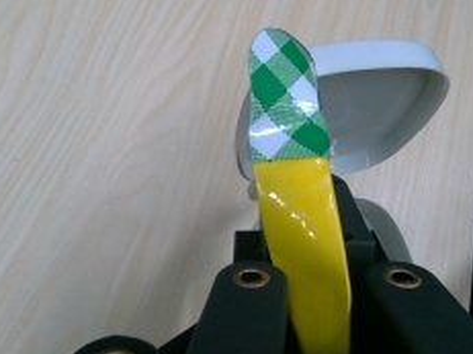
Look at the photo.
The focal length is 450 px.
Length of the straight line joining the green-and-white checked top strip located at (x=287, y=134) and the lid located at (x=381, y=99) in cm? Answer in a sentence. The vector from the green-and-white checked top strip located at (x=287, y=134) to the lid located at (x=381, y=99) has a length of 9.8 cm.
Seen from the camera, which is farther off, the green-and-white checked top strip located at (x=287, y=134) or the lid located at (x=381, y=99)? Answer in a sentence. Comparing the green-and-white checked top strip located at (x=287, y=134) with the lid located at (x=381, y=99), the object at greater depth is the lid.
For a two-finger grasp, how wide is the green-and-white checked top strip located at (x=287, y=134) in cm? Answer in a sentence. Edge to edge, the green-and-white checked top strip located at (x=287, y=134) spans 1.3 cm.
